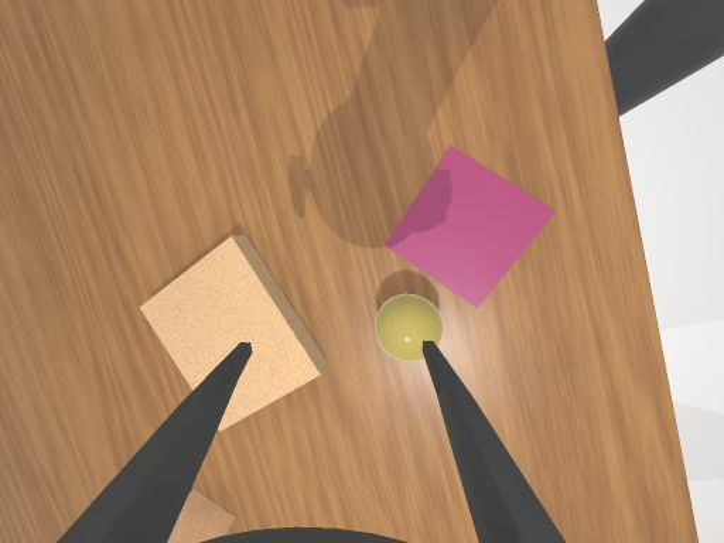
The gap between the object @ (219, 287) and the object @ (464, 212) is 0.113 m.
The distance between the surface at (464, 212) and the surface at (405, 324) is 0.110 m.
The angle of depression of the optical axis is 76 degrees.
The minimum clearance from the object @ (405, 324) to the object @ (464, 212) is 0.021 m.
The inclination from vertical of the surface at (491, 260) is 90 degrees.
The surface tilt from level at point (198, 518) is 90 degrees.
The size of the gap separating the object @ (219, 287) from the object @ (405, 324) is 0.068 m.
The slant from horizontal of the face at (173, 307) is 0 degrees.
